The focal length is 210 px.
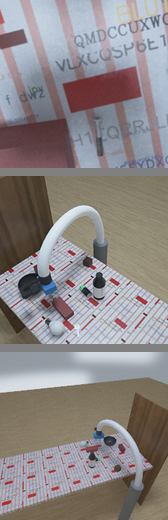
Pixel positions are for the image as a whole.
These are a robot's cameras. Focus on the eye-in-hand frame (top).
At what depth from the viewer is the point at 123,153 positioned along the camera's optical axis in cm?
18.0

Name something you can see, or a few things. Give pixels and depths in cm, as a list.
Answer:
- bolt (98, 134): 16.7 cm

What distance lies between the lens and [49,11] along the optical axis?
0.14 metres

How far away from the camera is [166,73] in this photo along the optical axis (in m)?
0.16

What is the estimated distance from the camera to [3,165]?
14.6 centimetres

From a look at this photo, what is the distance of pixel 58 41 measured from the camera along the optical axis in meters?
0.15

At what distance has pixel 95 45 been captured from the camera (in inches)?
5.92

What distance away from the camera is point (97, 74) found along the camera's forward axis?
158mm

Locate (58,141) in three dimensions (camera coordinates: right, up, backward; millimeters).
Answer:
(-17, -37, -141)

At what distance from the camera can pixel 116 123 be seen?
0.17 m
